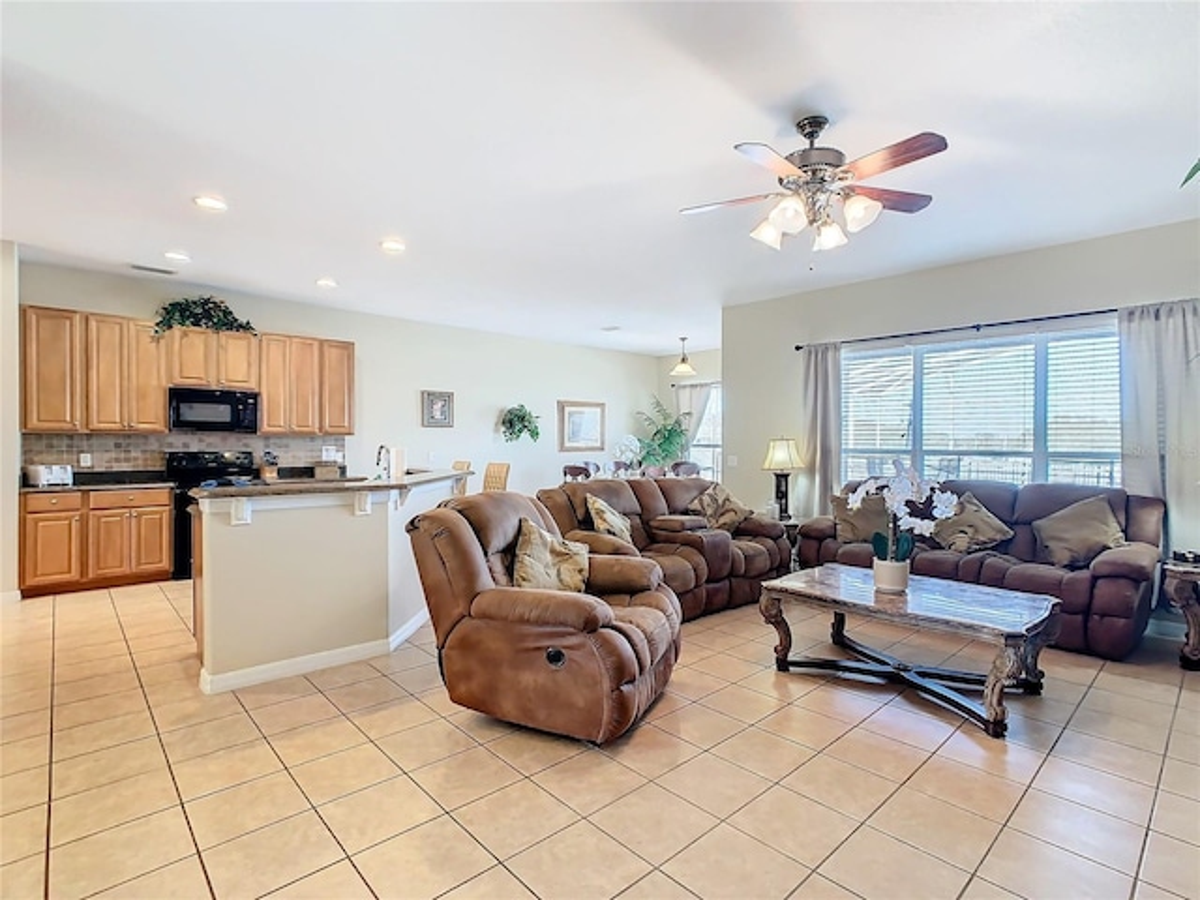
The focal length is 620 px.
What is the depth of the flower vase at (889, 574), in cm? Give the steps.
Edge pixels: (873, 576), (909, 576)
Physical size ≈ 19.4 cm
Apparent size = 909 - 873 = 36 px
Depth = focal length · physical size / apparent size = 620 · 19.4 / 36 = 334.1 cm
